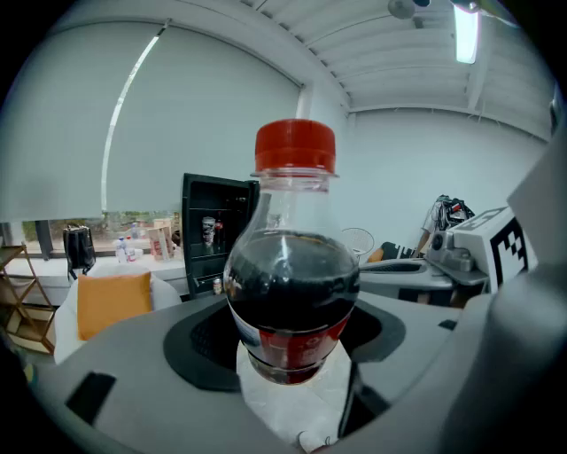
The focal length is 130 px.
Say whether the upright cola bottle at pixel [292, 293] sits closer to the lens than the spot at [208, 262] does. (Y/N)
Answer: Y
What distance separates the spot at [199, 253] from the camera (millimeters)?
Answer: Approximately 877 mm.
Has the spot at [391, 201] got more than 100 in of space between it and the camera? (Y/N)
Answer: N
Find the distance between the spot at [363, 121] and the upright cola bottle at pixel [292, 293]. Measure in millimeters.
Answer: Looks like 2674 mm.
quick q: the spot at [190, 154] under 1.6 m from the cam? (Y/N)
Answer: Y
